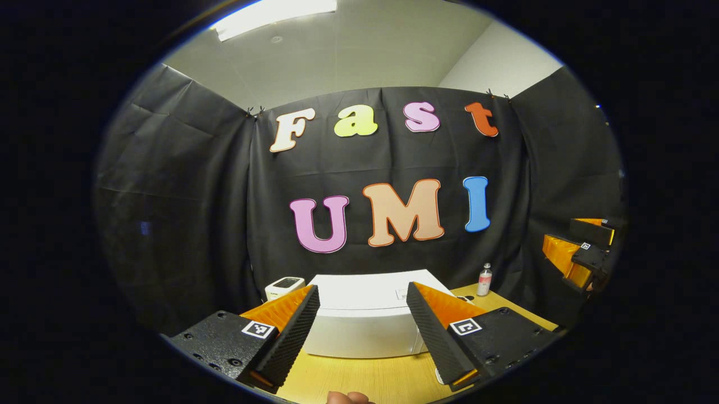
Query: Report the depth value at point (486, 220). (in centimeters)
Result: About 69.4 centimeters.
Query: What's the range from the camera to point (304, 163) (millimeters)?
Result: About 843 millimeters.
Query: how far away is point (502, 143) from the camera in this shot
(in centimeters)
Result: About 70.2 centimeters.
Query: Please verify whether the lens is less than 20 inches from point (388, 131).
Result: No.
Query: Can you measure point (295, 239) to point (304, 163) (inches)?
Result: About 16.9 inches.
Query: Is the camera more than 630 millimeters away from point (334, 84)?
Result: Yes.
